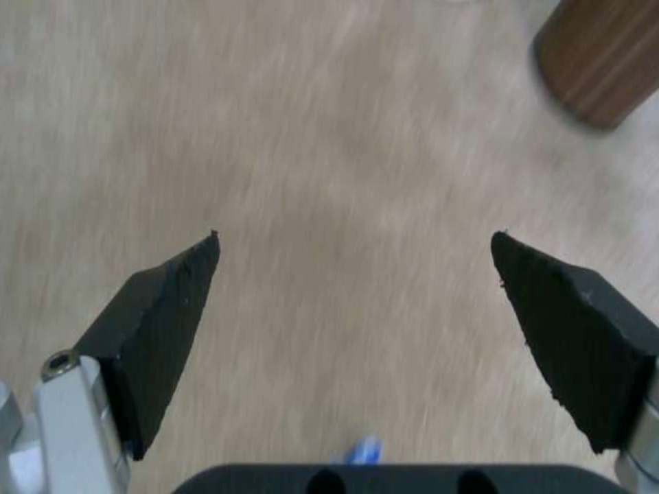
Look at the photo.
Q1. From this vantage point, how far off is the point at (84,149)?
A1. ~48.5 cm

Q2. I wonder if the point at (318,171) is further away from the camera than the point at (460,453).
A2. yes

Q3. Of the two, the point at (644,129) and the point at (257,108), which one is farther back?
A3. the point at (644,129)

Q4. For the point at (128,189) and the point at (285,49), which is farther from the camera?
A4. the point at (285,49)

